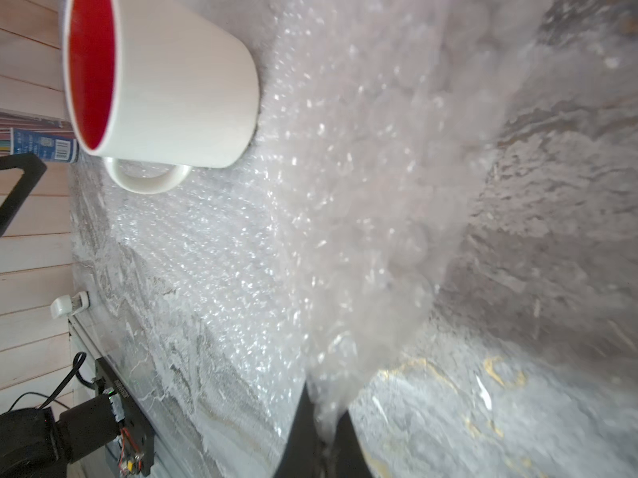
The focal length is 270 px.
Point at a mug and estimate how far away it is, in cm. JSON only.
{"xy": [161, 80], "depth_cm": 12.8}
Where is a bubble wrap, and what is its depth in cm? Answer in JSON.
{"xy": [241, 230], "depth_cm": 19.4}
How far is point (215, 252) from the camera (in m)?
0.219
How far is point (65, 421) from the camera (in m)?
0.337
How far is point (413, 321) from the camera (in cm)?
13.2
